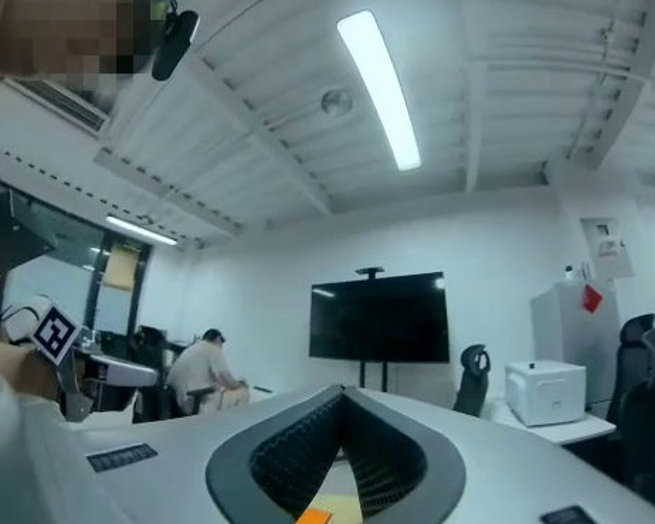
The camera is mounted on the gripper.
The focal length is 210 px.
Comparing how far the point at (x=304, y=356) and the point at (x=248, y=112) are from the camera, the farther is the point at (x=304, y=356).
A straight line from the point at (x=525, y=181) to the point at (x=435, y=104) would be two hundred eight centimetres long.
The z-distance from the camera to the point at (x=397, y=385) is two hundred forty-one centimetres.
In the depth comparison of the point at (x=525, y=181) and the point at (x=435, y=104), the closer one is the point at (x=435, y=104).
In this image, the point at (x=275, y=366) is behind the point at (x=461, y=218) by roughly forty-five centimetres.
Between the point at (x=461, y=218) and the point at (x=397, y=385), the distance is two hundred fifty-seven centimetres.
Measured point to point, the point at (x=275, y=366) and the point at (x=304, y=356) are sixty centimetres apart.
